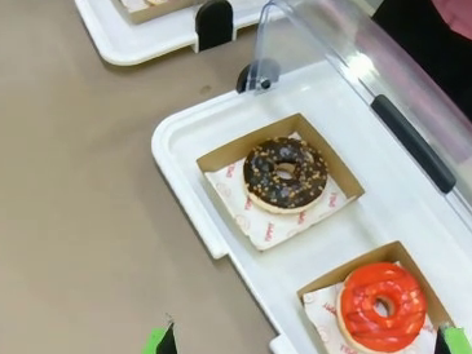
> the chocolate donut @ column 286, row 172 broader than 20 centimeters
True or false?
False.
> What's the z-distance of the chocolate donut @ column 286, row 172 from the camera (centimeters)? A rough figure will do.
51 centimeters.
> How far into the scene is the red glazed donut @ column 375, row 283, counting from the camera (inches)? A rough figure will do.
18 inches.
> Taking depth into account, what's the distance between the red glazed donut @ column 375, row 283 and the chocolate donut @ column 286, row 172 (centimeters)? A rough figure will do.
15 centimeters.
